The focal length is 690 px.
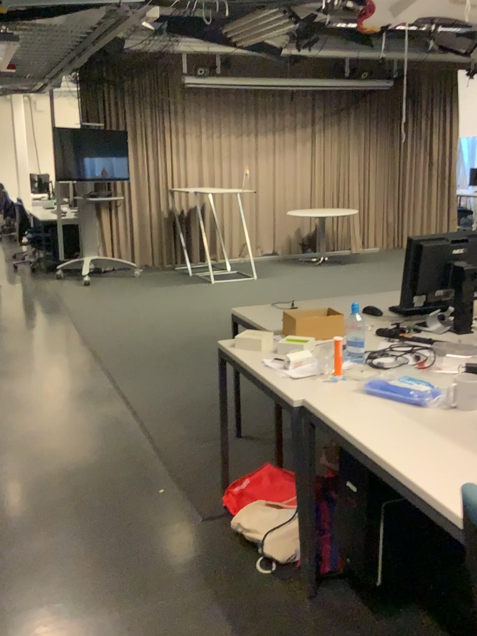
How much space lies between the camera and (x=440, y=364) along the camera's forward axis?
262cm

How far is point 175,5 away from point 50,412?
2531 mm

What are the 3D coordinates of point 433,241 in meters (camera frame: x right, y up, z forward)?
(0.89, 0.35, 3.10)

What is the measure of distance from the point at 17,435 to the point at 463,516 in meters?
3.14

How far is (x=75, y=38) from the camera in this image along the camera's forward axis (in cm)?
366

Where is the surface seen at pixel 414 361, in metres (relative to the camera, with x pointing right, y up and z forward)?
(0.68, -0.16, 2.65)

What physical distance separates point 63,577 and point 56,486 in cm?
73

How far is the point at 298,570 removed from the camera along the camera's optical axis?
253 centimetres

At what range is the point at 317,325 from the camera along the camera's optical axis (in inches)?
123

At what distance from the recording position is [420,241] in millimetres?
3101

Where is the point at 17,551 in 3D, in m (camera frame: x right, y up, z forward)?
(-0.87, -0.92, 2.76)

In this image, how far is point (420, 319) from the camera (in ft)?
10.2

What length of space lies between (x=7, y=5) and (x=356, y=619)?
252 centimetres

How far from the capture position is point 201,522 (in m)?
2.97

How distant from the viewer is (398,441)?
1.98m

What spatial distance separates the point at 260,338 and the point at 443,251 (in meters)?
0.93

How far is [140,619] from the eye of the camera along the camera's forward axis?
2.38m

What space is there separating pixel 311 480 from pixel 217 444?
120 centimetres
